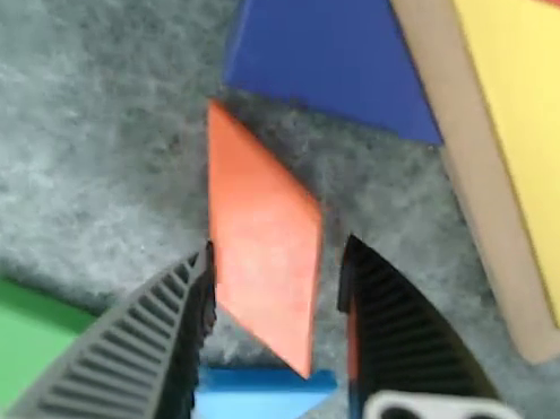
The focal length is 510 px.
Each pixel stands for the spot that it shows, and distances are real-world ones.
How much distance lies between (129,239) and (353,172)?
0.056m

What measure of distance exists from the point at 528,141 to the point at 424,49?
0.101ft

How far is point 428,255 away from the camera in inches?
5.28

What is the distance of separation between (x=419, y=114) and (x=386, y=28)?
18mm

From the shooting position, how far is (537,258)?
0.403 ft

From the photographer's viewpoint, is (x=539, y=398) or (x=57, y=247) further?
(x=539, y=398)

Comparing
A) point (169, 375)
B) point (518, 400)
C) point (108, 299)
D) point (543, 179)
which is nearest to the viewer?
point (169, 375)

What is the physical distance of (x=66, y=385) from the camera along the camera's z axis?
0.082 m

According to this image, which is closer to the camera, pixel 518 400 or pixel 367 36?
pixel 367 36

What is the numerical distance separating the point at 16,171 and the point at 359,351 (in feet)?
0.264

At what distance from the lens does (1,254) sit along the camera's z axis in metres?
0.122

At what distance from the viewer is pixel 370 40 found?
9.2 centimetres

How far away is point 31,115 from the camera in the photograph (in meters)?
0.103

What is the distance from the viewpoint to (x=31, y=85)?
9.9 cm

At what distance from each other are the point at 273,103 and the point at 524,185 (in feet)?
0.183

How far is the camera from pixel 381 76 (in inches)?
3.78

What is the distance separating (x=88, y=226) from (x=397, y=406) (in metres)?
0.080

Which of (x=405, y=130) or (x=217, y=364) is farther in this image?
(x=217, y=364)

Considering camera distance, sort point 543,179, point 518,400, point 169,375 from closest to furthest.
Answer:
point 169,375 < point 543,179 < point 518,400

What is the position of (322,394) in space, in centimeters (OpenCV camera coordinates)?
(1.2, 5.0, 14.3)

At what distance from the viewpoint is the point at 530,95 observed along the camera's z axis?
100 mm

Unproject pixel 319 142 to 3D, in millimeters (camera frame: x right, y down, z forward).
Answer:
(9, -14, 111)

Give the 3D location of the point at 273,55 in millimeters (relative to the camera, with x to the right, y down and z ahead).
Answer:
(-1, -28, 92)
